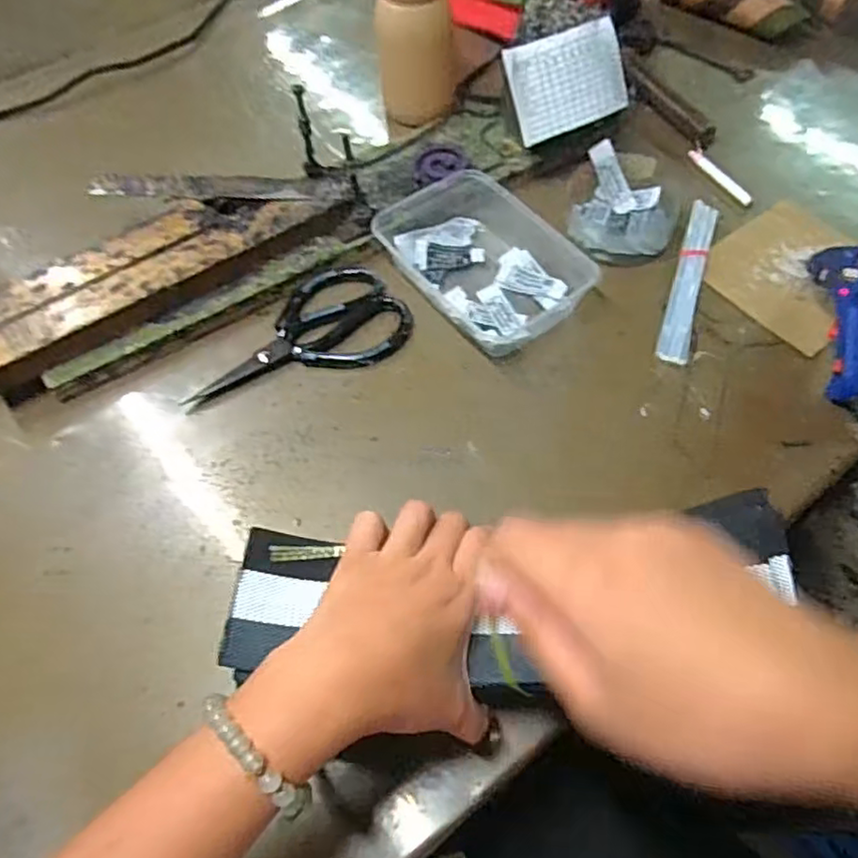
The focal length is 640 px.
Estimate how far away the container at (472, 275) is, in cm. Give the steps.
Endpoints: (410, 195), (558, 324)
Actual span ≈ 16.7 cm
Span in pixels = √((558 - 410)² + (324 - 195)²) = 196 px
Depth = focal length · actual span / span in pixels = 640 · 16.7 / 196 = 54.5 cm
